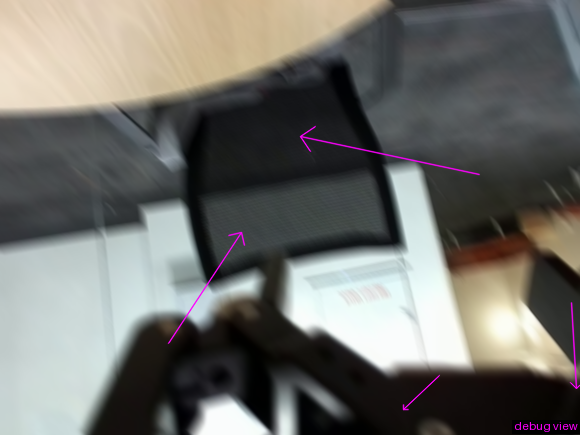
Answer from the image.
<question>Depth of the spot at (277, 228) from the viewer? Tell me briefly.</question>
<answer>1.03 m, roughly.</answer>
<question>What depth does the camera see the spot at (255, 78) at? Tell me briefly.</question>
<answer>Depth: 1.02 m.</answer>
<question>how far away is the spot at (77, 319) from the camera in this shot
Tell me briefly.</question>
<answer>Estimated at 3.21 m.</answer>
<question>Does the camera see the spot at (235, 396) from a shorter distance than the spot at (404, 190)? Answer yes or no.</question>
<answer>Yes</answer>
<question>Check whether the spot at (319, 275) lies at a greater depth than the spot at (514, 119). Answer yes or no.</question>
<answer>Yes</answer>
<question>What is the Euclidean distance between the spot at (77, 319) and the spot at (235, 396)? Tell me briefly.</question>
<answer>Roughly 3.48 m.</answer>
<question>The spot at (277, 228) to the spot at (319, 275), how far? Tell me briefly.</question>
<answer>About 2.53 m apart.</answer>
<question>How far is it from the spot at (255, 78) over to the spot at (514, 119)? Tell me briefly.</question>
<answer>Around 2.66 m, point to point.</answer>
